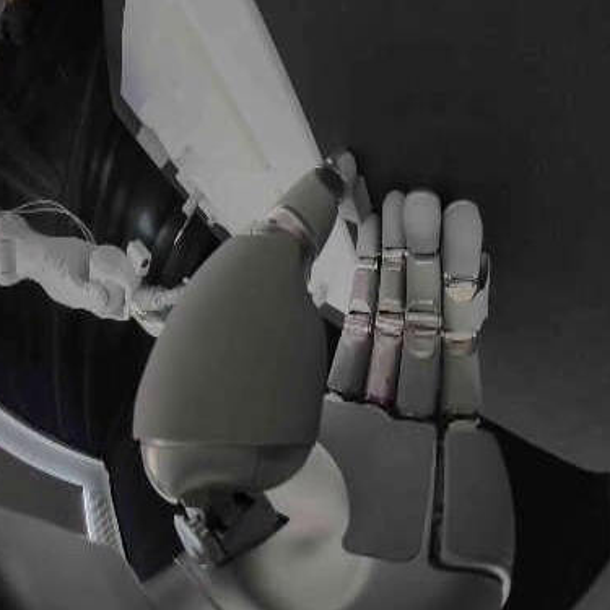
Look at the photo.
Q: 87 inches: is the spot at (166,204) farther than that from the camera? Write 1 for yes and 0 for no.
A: 0
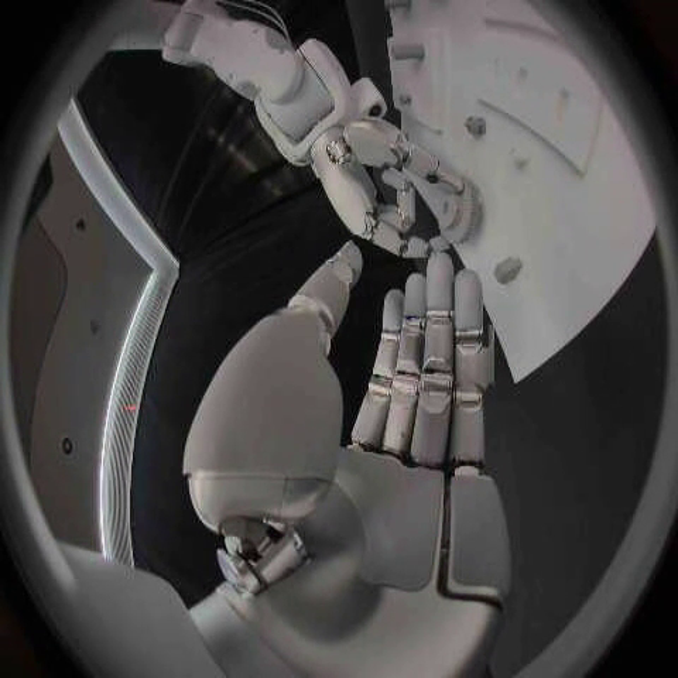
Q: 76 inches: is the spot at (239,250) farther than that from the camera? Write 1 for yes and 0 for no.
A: 0
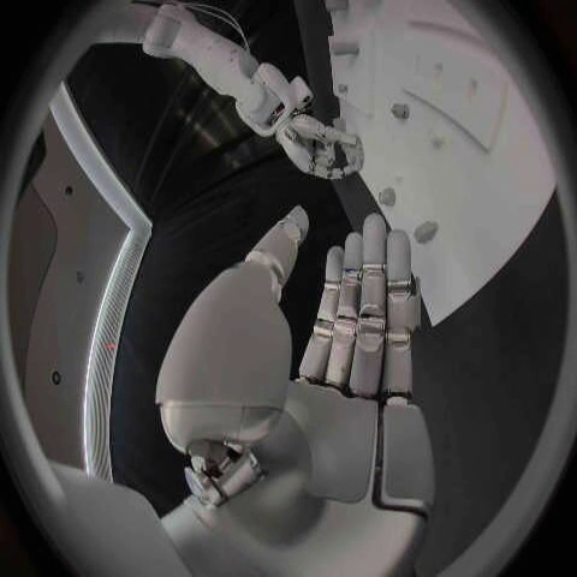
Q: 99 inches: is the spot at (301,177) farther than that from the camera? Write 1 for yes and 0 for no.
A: 0
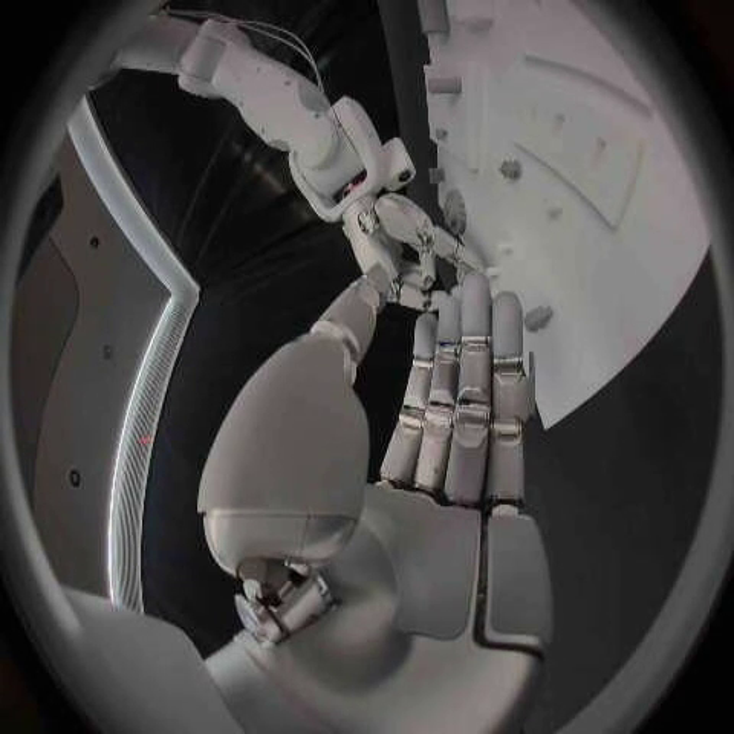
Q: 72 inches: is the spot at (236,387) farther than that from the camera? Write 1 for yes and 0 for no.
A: 0
